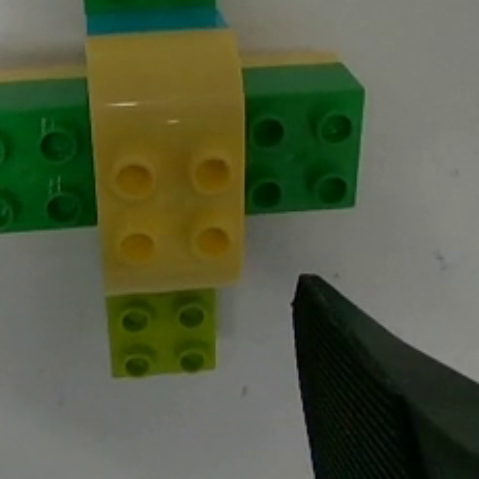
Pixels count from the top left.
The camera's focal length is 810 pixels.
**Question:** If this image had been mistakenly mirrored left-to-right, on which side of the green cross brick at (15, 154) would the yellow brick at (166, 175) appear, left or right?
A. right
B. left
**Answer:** B

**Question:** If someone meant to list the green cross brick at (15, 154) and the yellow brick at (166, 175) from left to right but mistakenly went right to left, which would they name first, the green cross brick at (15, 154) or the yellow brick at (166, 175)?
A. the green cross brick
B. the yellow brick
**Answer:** B

